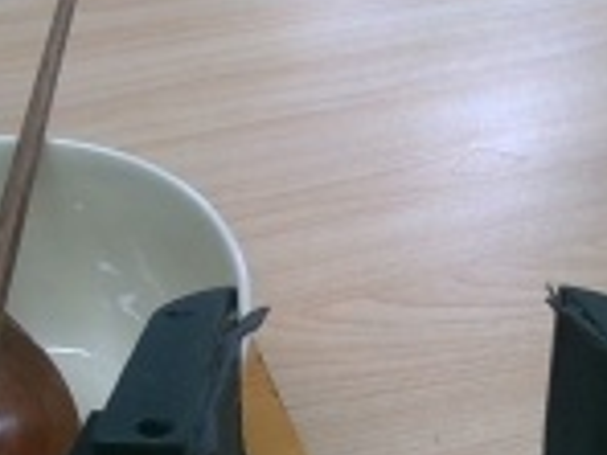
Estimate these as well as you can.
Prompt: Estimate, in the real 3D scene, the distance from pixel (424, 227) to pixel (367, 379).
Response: 7.2 cm

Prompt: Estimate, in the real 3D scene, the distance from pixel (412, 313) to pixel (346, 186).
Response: 6.5 cm

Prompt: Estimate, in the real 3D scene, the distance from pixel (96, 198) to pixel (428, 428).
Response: 11.1 cm

